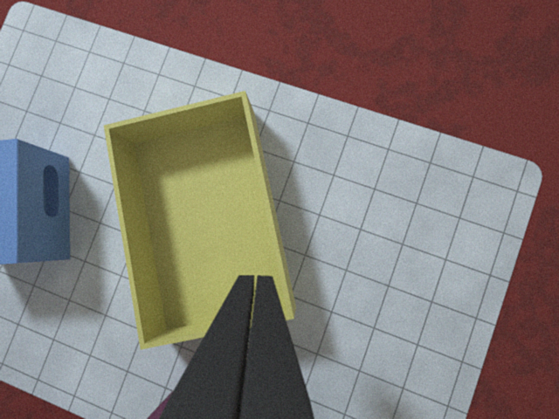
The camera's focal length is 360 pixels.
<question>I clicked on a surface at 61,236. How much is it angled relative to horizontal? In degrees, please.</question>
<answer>90</answer>
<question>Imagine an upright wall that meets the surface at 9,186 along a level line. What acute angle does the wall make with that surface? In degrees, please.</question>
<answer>90</answer>
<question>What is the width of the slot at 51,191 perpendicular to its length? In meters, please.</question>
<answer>0.014</answer>
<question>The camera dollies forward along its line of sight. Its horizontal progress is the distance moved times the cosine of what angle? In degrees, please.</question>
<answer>83</answer>
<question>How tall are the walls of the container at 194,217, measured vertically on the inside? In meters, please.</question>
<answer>0.032</answer>
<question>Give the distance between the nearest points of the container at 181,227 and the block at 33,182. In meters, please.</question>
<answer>0.047</answer>
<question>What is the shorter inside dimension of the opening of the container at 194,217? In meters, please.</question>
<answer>0.083</answer>
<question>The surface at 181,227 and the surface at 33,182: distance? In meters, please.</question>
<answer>0.092</answer>
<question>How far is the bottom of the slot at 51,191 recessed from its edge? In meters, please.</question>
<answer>0.009</answer>
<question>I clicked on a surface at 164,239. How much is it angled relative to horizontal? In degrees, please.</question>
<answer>0</answer>
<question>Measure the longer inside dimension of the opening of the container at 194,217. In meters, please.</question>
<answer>0.129</answer>
